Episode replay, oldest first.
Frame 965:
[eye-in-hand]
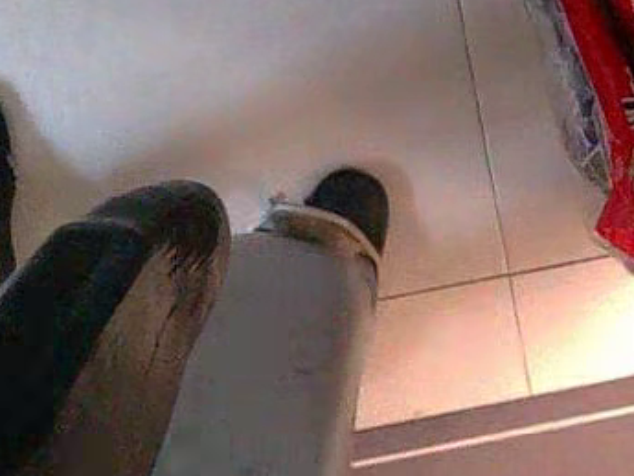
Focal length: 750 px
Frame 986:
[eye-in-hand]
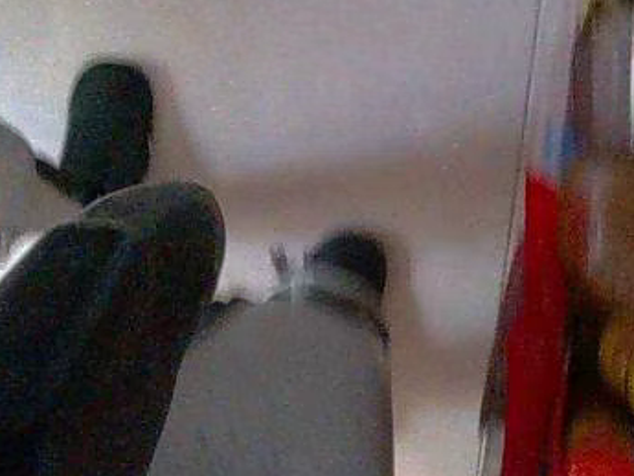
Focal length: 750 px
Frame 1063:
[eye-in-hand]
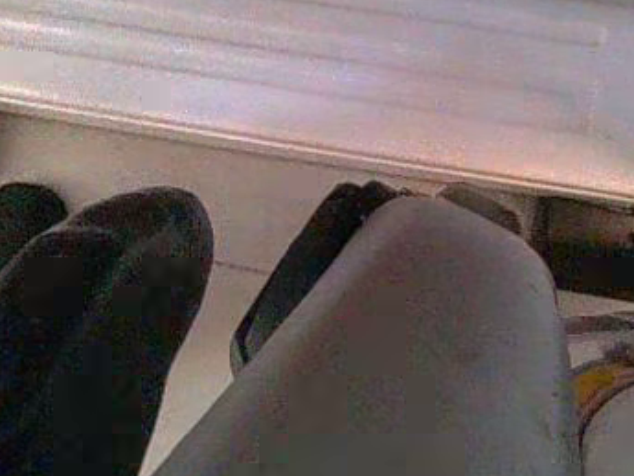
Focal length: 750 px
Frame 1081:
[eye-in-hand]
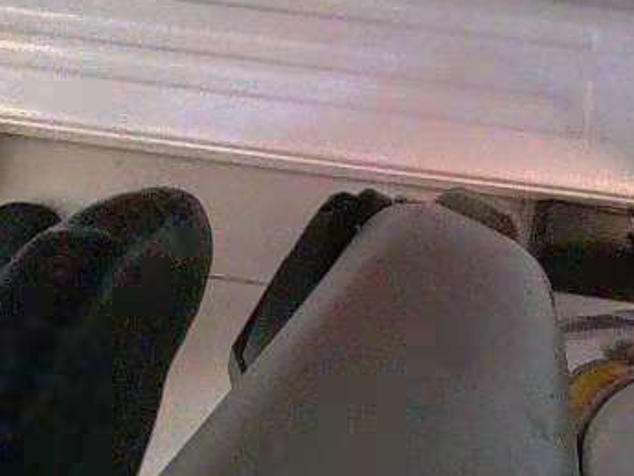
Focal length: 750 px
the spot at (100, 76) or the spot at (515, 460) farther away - The spot at (100, 76)
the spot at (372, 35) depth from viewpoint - 44.1 cm
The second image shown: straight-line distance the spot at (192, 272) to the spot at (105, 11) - 61.0 cm
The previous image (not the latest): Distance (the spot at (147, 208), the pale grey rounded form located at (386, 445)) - 4.7 cm
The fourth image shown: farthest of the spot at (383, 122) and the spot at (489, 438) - The spot at (383, 122)
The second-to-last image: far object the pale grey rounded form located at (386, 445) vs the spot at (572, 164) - The spot at (572, 164)
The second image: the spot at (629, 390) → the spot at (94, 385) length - 36.9 cm
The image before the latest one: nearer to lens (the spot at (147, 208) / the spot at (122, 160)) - The spot at (147, 208)
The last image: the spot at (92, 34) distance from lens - 46.9 cm
